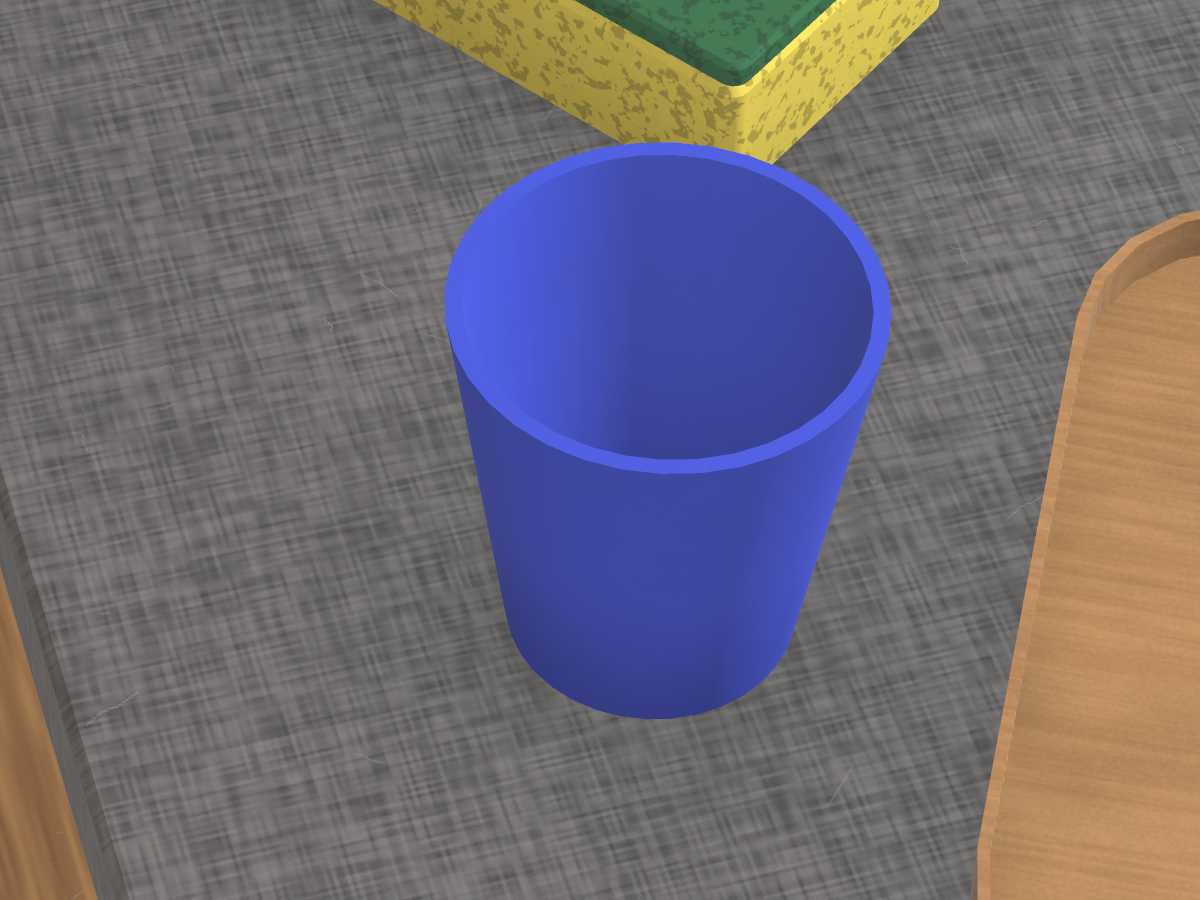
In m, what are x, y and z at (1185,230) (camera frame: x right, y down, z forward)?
(0.110, -0.041, 0.915)

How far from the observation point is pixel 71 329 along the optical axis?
90.5cm

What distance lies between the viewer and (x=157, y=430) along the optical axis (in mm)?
890

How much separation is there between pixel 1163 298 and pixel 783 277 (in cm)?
10.8

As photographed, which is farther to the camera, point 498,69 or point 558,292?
point 498,69

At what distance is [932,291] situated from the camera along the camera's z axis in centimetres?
91.8

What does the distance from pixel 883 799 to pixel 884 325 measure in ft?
0.290

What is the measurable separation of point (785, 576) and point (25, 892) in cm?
82.3

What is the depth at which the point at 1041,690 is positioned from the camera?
0.852 meters

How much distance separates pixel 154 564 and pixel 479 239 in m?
0.098

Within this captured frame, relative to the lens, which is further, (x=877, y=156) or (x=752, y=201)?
(x=877, y=156)

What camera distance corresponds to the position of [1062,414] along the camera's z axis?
88.1 centimetres

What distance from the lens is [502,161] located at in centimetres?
93.6

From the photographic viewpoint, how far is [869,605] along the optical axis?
2.847ft

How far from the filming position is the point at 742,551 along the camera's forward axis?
0.807 m

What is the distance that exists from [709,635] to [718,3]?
0.143 m

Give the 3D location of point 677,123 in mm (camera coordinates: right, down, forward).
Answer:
(15, -62, 922)

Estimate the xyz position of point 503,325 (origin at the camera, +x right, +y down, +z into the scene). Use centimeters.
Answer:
(-1.7, -2.1, 83.2)

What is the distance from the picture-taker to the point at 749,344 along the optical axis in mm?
850

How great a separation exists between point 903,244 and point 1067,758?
126mm
